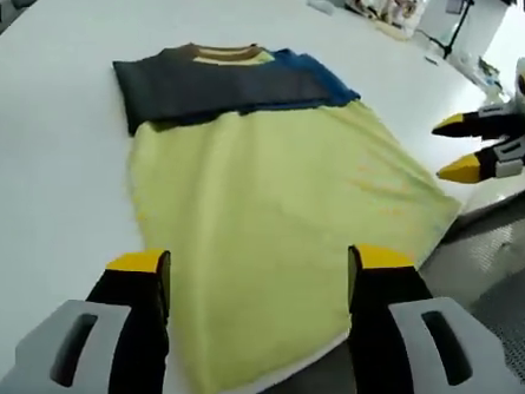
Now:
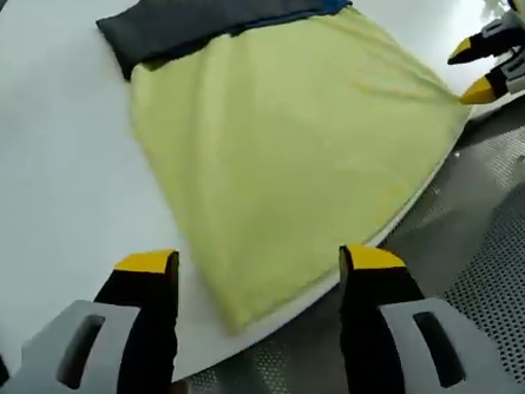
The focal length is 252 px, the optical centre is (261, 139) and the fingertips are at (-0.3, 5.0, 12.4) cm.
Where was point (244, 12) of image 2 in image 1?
[258, 91]
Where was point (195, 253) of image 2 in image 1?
[176, 322]
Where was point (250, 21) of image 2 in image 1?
[262, 103]
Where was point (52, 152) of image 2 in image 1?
[42, 182]
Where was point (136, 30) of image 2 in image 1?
[151, 85]
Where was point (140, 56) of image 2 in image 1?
[151, 115]
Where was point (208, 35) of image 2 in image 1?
[220, 109]
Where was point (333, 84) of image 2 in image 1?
[330, 179]
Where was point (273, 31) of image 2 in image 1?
[281, 116]
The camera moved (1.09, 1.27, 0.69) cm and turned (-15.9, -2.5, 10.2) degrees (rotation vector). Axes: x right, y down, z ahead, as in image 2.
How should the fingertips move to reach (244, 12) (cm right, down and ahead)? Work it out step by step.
Match in image 1: (258, 91)
Lens distortion: too large to triangulate
Estimated depth: about 28.6 cm
Right of the camera: about -2.1 cm
Down from the camera: about -15.9 cm
Offset = (right, down, depth) - fingertips = (-2.1, -15.9, 28.6) - (-0.3, 5.0, 12.4) = (-1.8, -20.9, 16.2) cm
Between the fingers? no
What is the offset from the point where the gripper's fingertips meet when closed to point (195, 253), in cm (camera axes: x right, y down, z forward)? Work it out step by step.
Match in image 1: (176, 322)
Lens distortion: too large to triangulate
Estimated depth: about 14.3 cm
Right of the camera: about -4.2 cm
Down from the camera: about 7.2 cm
Offset = (right, down, depth) - fingertips = (-4.2, 7.2, 14.3) - (-0.3, 5.0, 12.4) = (-3.9, 2.2, 1.9) cm
Between the fingers? no
